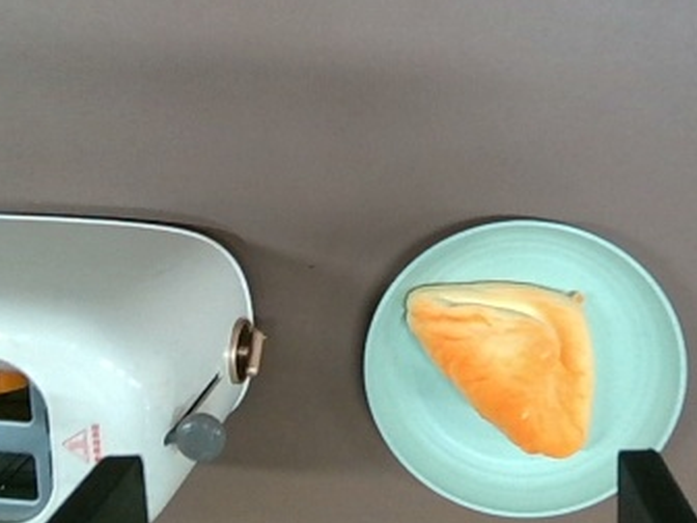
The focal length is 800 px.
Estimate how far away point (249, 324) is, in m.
0.497
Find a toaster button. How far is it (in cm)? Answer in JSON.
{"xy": [202, 436], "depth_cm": 38.5}
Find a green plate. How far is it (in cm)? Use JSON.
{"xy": [639, 362], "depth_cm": 50.6}
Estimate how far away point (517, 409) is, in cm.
47.9
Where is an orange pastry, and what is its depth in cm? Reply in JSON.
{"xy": [509, 360], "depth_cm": 47.1}
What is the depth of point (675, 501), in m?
0.120
